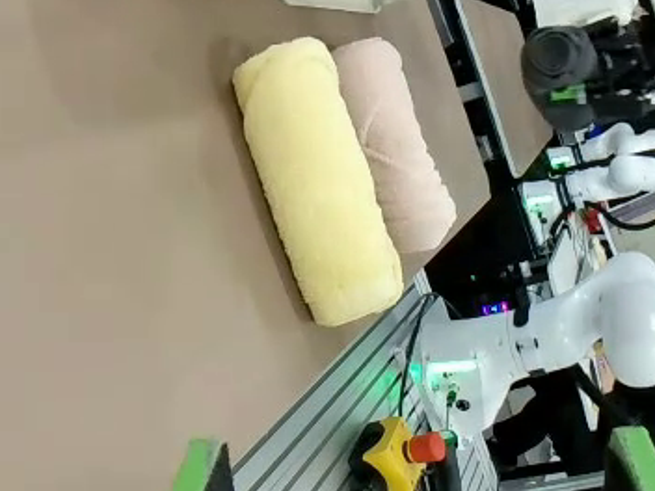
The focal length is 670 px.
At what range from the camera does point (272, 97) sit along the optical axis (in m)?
0.48

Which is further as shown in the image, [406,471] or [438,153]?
[438,153]

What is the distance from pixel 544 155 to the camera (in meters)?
2.42

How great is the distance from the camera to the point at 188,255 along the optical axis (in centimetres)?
42.1

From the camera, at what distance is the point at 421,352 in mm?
1029

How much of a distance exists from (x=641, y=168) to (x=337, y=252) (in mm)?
1637

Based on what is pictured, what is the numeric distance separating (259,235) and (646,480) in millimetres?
403

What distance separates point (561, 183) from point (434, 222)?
1560 mm

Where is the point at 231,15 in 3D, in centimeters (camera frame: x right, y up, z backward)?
(-8.2, 19.0, -53.6)

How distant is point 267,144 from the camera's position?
48.9 centimetres

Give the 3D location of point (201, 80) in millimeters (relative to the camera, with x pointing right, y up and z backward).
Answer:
(-93, 120, -479)

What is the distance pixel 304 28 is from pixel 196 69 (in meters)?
0.21

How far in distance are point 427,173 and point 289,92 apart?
222 mm

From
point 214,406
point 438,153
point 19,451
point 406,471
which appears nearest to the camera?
point 19,451

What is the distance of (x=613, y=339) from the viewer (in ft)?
2.88

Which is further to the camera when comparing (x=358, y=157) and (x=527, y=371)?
(x=527, y=371)

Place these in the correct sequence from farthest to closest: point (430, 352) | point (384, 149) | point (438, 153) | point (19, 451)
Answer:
point (430, 352)
point (438, 153)
point (384, 149)
point (19, 451)

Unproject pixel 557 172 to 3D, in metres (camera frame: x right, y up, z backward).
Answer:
(0.750, 0.246, -2.120)

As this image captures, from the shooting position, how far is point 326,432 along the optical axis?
2.495ft

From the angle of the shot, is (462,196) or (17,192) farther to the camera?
(462,196)

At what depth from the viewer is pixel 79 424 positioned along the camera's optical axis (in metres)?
0.31

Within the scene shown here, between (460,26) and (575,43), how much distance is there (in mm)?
1258

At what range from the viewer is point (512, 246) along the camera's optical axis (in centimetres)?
193.5
